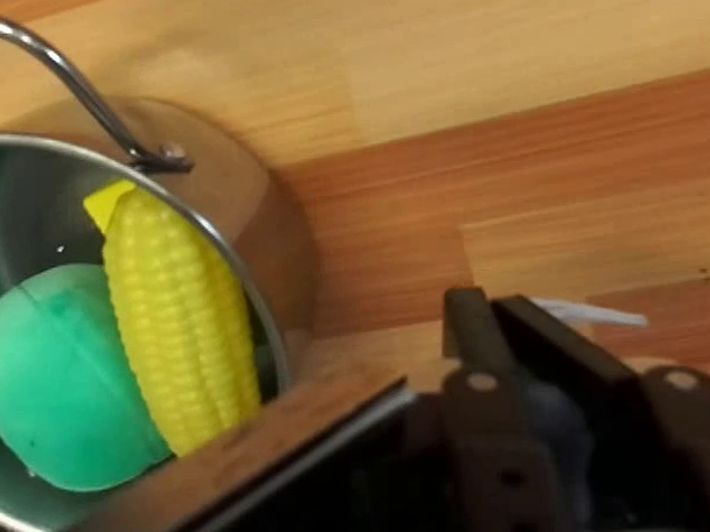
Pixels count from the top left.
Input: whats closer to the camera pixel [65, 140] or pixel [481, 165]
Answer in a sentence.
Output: Out of pixel [65, 140] and pixel [481, 165], closest to the camera is pixel [65, 140].
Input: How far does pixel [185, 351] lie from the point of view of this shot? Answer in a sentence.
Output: In camera coordinates, pixel [185, 351] has a depth of 22 centimetres.
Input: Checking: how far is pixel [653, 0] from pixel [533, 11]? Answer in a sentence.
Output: The straight-line distance between pixel [653, 0] and pixel [533, 11] is 3 centimetres.
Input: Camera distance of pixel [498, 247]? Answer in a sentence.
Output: In this image, the depth of pixel [498, 247] is roughly 26 centimetres.
